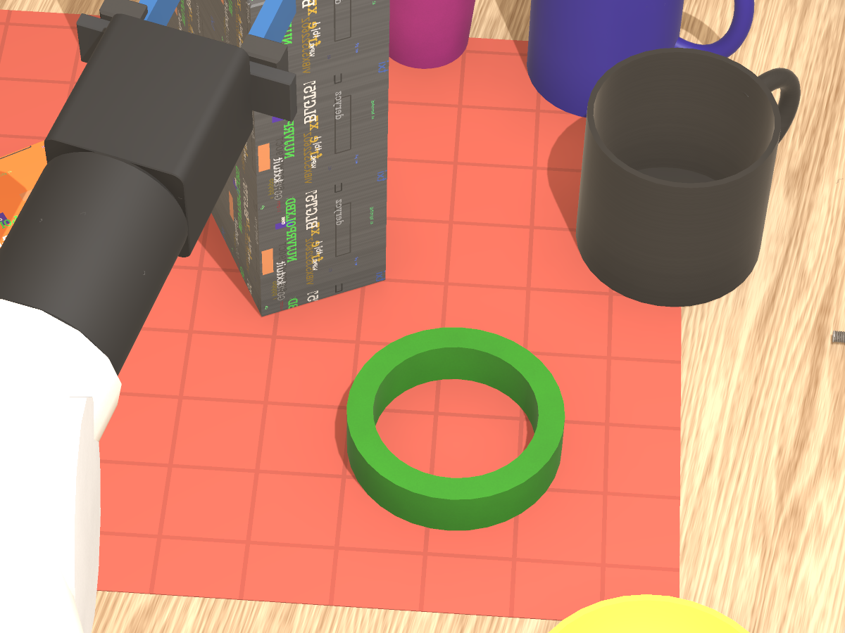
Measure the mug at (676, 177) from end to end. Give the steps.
Physical span ≈ 12.5 cm
Endpoints: (649, 304), (705, 50)
Apparent span = √((705 - 649)² + (304 - 50)²) = 260 px
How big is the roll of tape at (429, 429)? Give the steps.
Physical span ≈ 9.9 cm
Endpoints: (346, 429), (563, 429)
Apparent span = 563 - 346 = 217 px
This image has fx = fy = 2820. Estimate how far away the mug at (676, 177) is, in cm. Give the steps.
Depth = focal length · physical span / apparent span = 2820 · 12.5 / 260 = 135.6 cm
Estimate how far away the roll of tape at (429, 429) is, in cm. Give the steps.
Depth = focal length · physical span / apparent span = 2820 · 9.9 / 217 = 128.7 cm
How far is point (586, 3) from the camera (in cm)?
138.7
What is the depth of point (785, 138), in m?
1.44
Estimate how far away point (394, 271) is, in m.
1.38
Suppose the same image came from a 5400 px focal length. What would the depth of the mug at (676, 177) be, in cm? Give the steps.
Depth = focal length · physical span / apparent span = 5400 · 12.5 / 260 = 259.6 cm
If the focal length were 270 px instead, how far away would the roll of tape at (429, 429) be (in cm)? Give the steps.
Depth = focal length · physical span / apparent span = 270 · 9.9 / 217 = 12.3 cm
